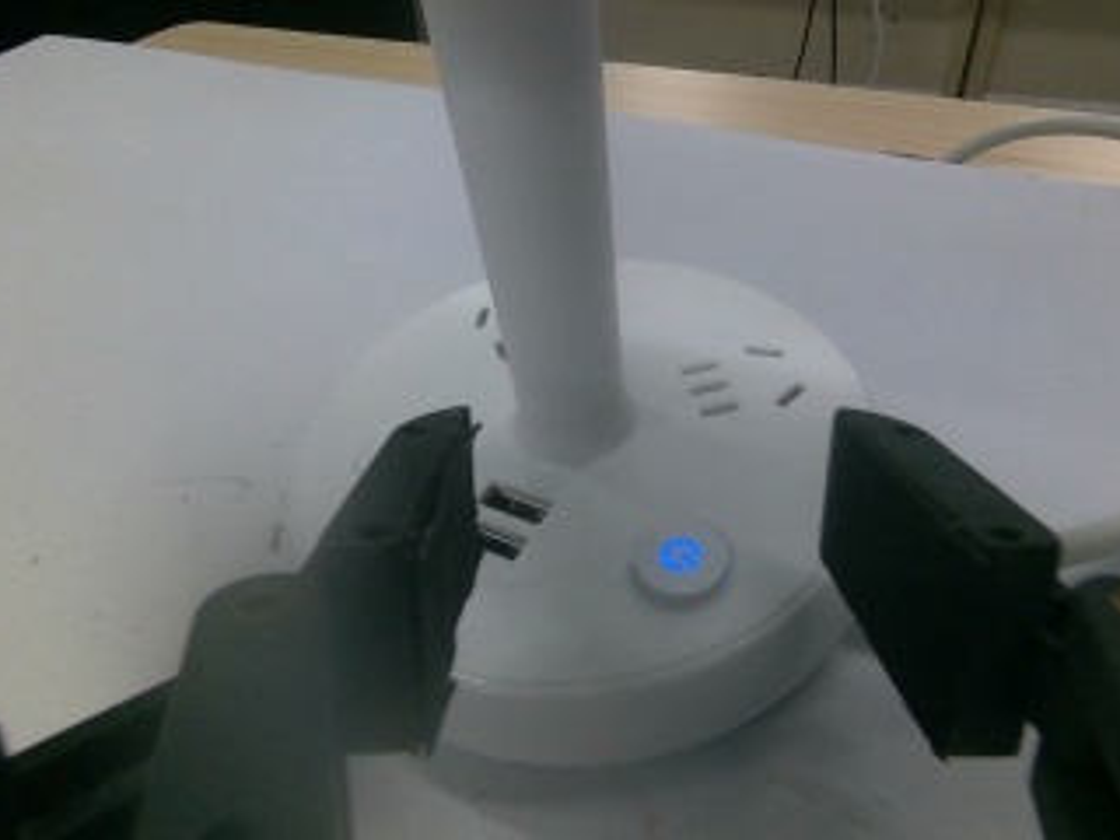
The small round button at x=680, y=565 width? It's about 15 mm across.
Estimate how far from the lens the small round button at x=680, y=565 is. Estimated at 120 mm.
